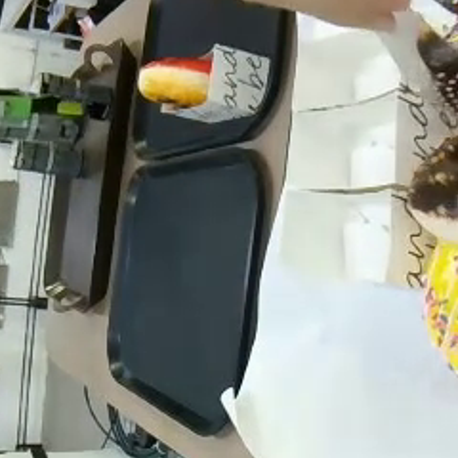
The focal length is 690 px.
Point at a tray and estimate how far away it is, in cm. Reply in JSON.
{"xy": [182, 308], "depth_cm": 71.1}
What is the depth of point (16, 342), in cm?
383.6
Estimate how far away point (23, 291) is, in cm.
383.3
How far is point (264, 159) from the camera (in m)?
0.584
